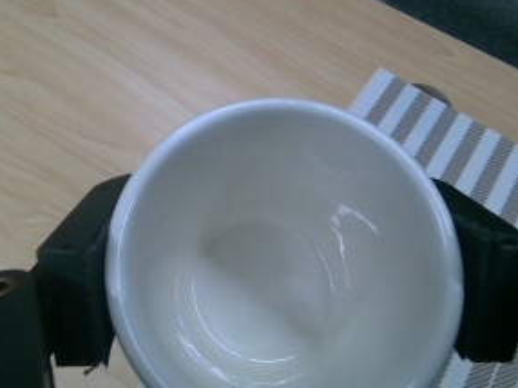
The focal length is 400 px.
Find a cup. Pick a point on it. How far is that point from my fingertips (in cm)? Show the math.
Where the fingertips would meet: at (264, 193), depth ≈ 11.2 cm
Cup: at (285, 245), depth ≈ 9.4 cm
Forward = object depth − fingertip depth = 9.4 − 11.2 = -1.8 cm
Right of the fingertips ≈ 0.4 cm
Down from the fingertips ≈ 1.2 cm
Straight-line distance = √(forward² + right² + down²) = √((-1.8)² + 0.4² + 1.2²) = 2.2 cm
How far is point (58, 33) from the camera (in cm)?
32.9
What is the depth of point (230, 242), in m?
0.095
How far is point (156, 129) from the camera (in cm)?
29.3
